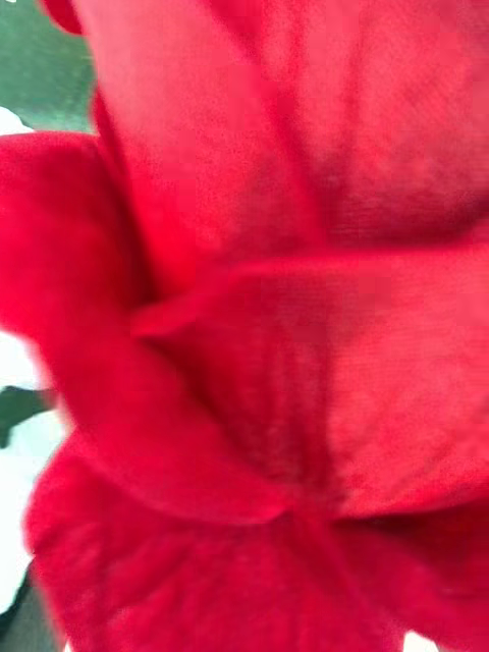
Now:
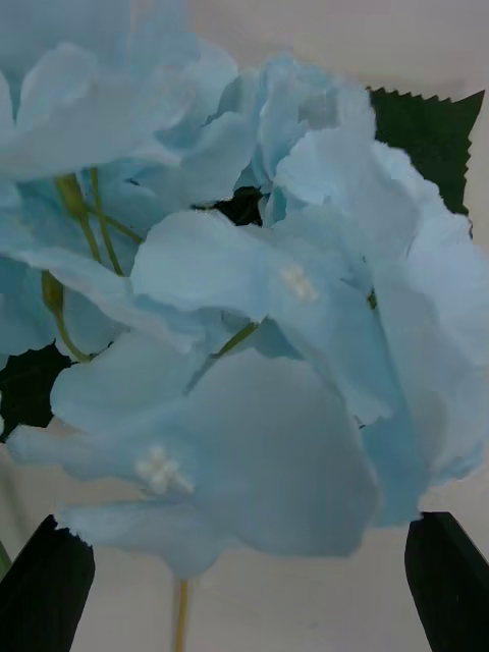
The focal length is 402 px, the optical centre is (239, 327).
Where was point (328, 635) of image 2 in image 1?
out of view
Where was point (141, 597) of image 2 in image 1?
out of view
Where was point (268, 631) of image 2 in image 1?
out of view
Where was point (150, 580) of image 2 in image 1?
out of view
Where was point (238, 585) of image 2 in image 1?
out of view
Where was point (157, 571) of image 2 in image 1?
out of view
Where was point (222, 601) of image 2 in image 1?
out of view
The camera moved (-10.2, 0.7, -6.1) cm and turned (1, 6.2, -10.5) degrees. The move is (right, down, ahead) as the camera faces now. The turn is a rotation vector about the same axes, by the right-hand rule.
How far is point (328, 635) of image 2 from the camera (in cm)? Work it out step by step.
Same point in image 1: out of view, so can't triangulate
Estimated depth ~ 19.3 cm
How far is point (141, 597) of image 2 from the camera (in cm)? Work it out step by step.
Same point in image 1: out of view, so can't triangulate
Estimated depth ~ 18.4 cm
